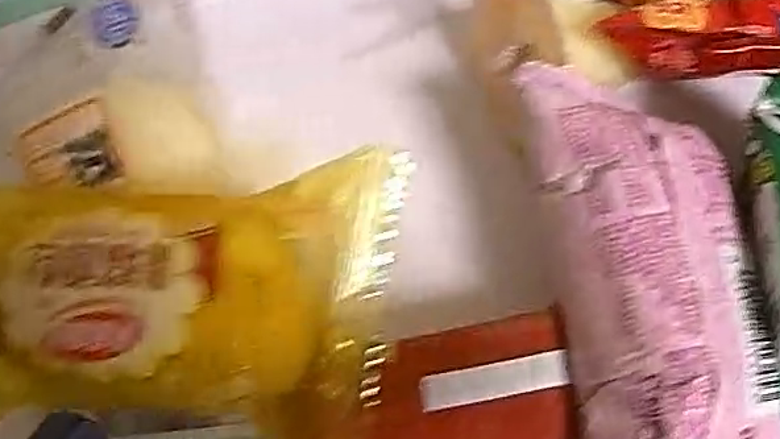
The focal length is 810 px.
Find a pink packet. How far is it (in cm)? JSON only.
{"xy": [671, 356], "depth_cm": 16.1}
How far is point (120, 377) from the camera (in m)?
0.138
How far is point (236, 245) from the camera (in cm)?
14.4
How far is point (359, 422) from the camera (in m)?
0.161
